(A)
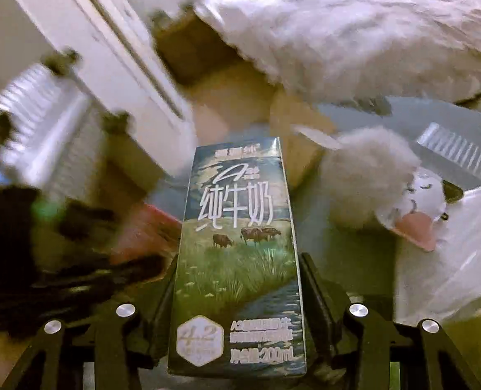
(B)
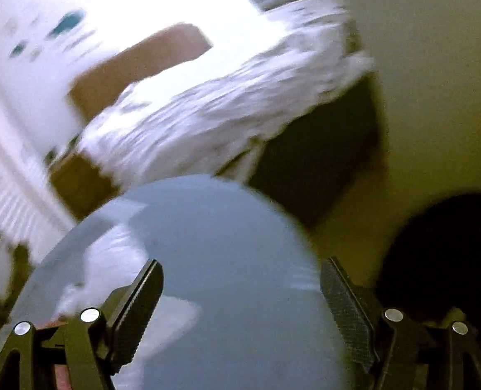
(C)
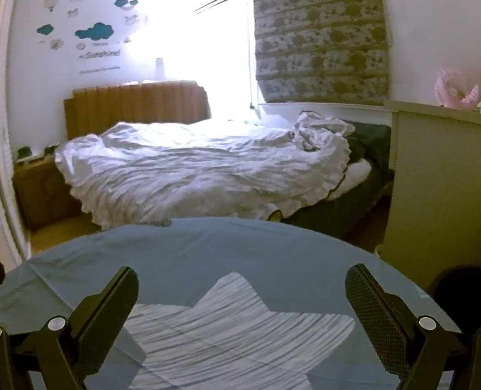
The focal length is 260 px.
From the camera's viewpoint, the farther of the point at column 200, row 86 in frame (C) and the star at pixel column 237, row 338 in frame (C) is the point at column 200, row 86 in frame (C).
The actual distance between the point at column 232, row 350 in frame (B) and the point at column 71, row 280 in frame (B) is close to 31.0 cm.
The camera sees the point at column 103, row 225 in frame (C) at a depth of 101.0 cm.
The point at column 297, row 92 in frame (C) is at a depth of 201.1 cm.
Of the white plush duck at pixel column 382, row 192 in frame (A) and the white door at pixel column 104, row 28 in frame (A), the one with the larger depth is the white door.
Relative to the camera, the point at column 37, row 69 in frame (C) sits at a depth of 159.9 cm.
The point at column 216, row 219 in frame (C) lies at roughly 41.4 cm from the camera.
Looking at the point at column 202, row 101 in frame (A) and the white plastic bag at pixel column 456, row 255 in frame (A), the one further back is the point at column 202, row 101 in frame (A).
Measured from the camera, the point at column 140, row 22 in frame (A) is 154.7 cm away.
